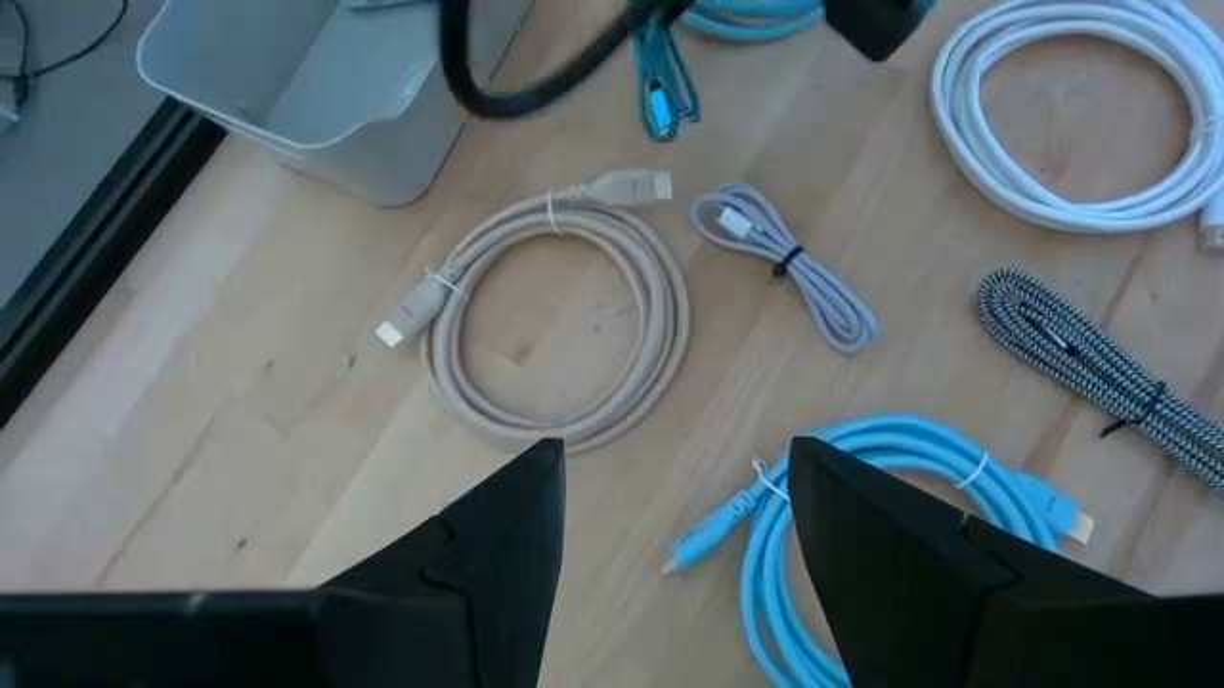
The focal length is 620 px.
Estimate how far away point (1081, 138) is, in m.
0.318
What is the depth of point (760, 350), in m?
0.317
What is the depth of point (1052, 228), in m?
0.309
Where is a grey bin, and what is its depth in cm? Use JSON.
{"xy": [312, 75], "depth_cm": 39.3}
